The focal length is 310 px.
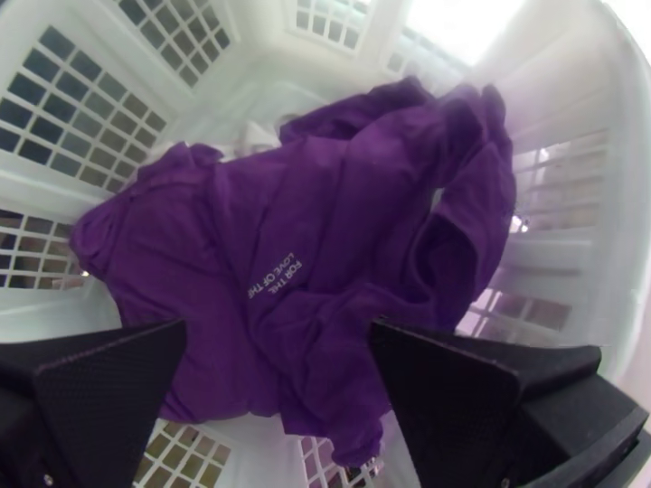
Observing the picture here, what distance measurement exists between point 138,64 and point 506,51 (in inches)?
13.29

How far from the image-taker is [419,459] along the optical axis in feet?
0.244

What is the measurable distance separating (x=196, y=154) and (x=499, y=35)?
11.86 inches

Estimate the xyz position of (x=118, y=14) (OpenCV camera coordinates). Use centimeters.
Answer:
(-15.9, -19.5, 16.2)

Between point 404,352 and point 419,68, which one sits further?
point 419,68

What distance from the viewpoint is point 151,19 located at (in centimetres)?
19.8

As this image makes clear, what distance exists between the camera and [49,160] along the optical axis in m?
0.182

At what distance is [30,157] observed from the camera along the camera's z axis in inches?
6.43

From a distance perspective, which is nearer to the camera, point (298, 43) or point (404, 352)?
point (404, 352)

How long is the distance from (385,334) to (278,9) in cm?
34.3

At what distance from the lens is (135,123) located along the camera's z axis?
25.8 cm

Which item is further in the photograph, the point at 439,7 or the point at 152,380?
the point at 439,7

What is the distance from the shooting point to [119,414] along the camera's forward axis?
0.057 meters

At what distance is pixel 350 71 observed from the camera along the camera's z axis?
321 millimetres

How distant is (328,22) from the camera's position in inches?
10.82

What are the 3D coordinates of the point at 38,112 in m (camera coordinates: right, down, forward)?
(-0.222, -0.110, 0.152)

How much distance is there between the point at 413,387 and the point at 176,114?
34.2 centimetres

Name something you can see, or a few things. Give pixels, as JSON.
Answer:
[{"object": "purple shirt", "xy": [288, 227]}]
